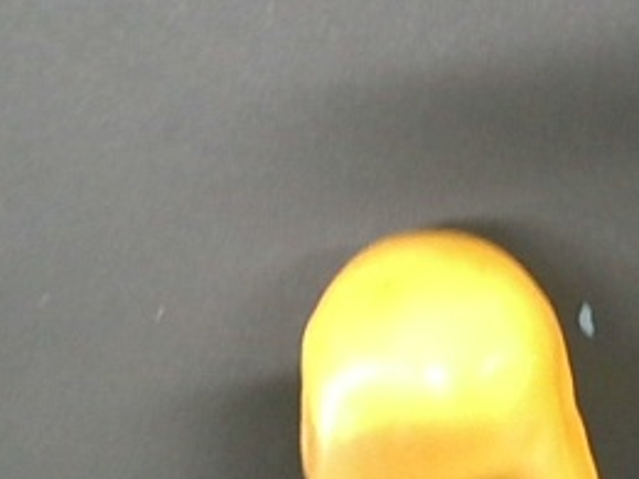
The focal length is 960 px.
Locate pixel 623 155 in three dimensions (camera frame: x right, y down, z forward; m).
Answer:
(0.067, -0.018, 0.204)

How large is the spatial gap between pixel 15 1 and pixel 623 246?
0.471 ft

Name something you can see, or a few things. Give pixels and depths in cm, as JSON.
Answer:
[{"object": "potato", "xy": [450, 448], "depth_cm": 16.7}]

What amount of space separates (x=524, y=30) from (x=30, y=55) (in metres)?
0.11

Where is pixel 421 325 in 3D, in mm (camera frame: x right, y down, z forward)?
(18, 15, 170)

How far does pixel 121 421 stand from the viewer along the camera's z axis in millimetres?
232

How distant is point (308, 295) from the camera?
22.0 centimetres

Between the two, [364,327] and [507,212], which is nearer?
[364,327]

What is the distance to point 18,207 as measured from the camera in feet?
0.73

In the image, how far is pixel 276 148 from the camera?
21.2cm

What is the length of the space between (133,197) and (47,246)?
0.92 inches

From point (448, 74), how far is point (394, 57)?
0.48 inches

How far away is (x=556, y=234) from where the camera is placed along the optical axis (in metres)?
0.21

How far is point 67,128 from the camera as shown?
0.22m

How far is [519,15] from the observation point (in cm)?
19.9

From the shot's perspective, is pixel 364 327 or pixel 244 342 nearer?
pixel 364 327

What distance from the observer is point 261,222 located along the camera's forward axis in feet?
0.71
